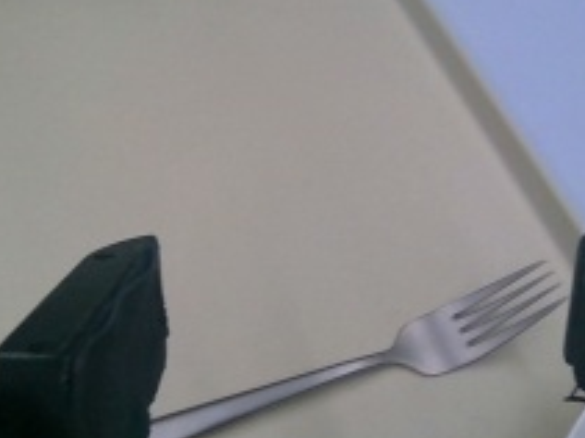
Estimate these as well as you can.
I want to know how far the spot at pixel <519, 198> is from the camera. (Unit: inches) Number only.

10.5

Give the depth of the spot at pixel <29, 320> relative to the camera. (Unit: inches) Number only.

2.8

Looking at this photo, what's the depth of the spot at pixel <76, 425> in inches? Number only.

2.6

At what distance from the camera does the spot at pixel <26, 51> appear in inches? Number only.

11.9

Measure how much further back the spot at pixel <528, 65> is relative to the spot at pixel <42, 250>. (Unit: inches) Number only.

3.2

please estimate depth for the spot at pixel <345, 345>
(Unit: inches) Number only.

8.9

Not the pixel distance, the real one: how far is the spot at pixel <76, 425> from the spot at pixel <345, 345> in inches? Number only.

6.6

